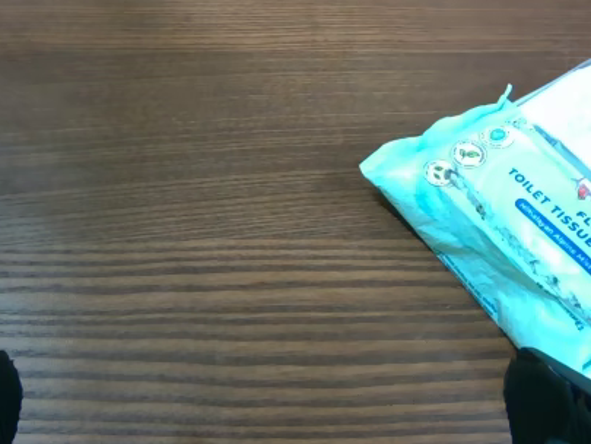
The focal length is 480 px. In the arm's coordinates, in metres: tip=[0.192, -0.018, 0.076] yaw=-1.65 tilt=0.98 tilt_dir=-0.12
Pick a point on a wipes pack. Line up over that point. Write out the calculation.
Wipes pack: pixel (577, 279)
Where the gripper would land: (245, 423)
Error right in the image ≈ 0.121 m
Error up in the image ≈ 0.048 m
Image right, in the arm's axes = (cos(yaw), sin(yaw)) = (cos(-1.65), sin(-1.65)) = (-0.079, -0.997)
Image up, in the arm's axes = (-sin(yaw), cos(yaw)) = (0.997, -0.079)
Move = error right × image right + error up × image up = 0.121 × (-0.079, -0.997) + 0.048 × (0.997, -0.079) = (0.038, -0.124) m
Target = tip + move = (0.192, -0.018) + (0.038, -0.124) = (0.230, -0.142) m
Distance to move = √(0.038² + (-0.124)²) = 0.130 m
Lined up to begin with (within 0.02 m)? 0.130 ≥ 0.02, so no
